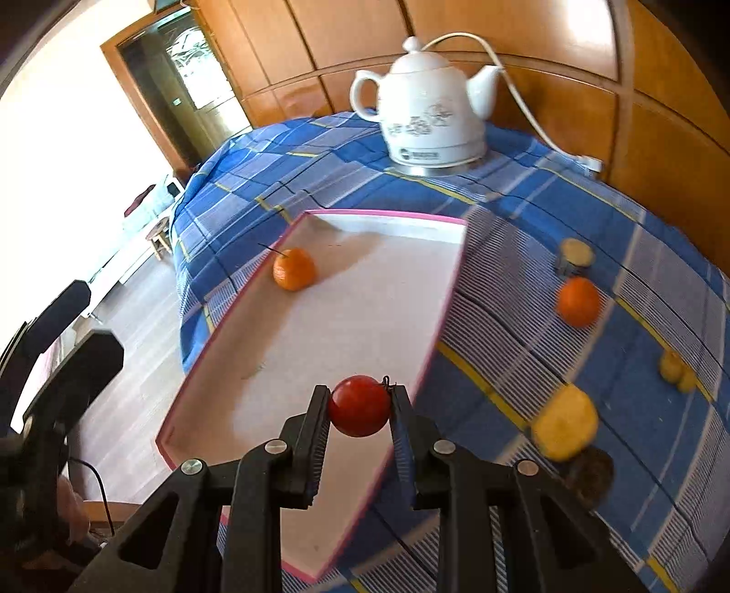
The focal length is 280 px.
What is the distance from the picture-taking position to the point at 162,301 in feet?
4.570

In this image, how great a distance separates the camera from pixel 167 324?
125.1cm

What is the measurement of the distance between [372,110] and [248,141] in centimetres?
40.8

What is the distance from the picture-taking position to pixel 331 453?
17.7 cm

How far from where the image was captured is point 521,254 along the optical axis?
0.737 feet

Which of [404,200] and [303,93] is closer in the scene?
[404,200]

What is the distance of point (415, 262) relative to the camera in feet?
0.821

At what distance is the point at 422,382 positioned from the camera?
0.190 m

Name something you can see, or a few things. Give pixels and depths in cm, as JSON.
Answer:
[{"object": "red fruit", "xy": [360, 405], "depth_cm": 10.4}, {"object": "pink tray", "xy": [319, 214], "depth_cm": 30.2}]

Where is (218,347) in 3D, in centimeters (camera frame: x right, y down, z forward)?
(-13.4, 2.7, 24.3)

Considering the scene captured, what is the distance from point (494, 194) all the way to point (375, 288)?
19.2 centimetres

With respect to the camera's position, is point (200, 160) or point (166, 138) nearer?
point (166, 138)

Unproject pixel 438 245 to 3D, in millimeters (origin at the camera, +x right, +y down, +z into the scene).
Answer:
(75, -69, 251)

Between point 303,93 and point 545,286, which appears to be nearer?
point 545,286

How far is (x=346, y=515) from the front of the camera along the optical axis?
0.492 feet

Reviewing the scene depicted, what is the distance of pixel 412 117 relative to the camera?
10.83 inches

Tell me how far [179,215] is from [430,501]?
0.791 m

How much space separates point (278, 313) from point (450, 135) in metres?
0.293
